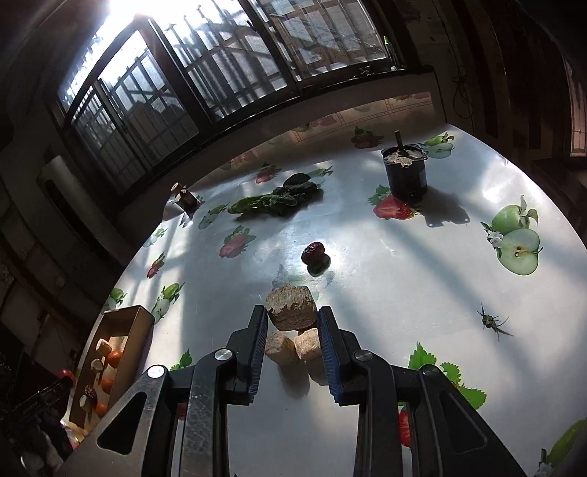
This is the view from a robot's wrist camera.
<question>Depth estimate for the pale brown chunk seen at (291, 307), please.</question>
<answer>About 11.3cm from the camera.</answer>
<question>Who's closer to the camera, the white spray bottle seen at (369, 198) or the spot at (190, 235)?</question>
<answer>I don't see the white spray bottle anywhere in the frame.</answer>
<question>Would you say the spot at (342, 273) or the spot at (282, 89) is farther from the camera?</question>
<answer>I think the spot at (282, 89).</answer>
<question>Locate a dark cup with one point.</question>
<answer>(405, 172)</answer>
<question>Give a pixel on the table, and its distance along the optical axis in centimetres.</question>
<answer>(385, 279), 21.2cm</answer>
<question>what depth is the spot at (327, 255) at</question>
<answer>27.1cm or so.</answer>
